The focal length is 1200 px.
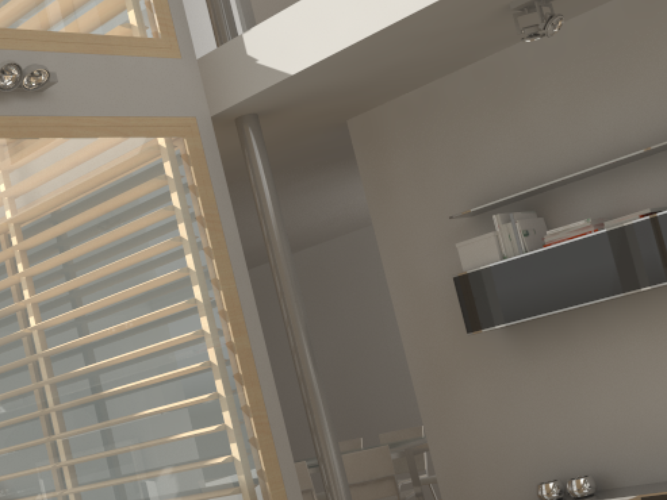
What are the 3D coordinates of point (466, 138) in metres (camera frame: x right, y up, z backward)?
(0.68, 0.58, -6.30)

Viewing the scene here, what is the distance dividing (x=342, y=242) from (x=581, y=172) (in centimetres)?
633

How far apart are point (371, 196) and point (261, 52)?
1342 millimetres

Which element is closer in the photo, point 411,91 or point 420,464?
point 411,91

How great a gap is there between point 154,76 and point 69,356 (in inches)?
59.7

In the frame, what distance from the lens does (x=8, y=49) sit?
203 inches

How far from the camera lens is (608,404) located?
5.87m

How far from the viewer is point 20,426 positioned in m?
4.71

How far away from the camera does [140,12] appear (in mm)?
5788

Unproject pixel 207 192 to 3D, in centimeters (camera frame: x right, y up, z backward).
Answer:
(-61, 28, -581)

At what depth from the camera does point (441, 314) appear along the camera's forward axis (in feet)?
21.3

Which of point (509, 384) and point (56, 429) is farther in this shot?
point (509, 384)

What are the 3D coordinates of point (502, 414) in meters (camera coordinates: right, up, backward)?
(0.88, -0.86, -6.28)

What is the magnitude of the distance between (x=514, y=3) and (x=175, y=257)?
1893mm

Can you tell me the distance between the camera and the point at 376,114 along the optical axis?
21.9 ft

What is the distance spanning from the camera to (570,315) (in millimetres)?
5977

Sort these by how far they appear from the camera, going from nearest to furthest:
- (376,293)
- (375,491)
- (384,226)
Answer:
(384,226), (375,491), (376,293)

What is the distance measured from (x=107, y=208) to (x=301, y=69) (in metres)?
1.09

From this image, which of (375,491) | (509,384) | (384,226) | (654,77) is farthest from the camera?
(375,491)

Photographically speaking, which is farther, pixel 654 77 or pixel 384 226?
pixel 384 226

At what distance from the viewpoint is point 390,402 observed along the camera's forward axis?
1166 cm

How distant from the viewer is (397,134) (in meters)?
6.59

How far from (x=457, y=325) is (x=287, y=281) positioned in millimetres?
1019
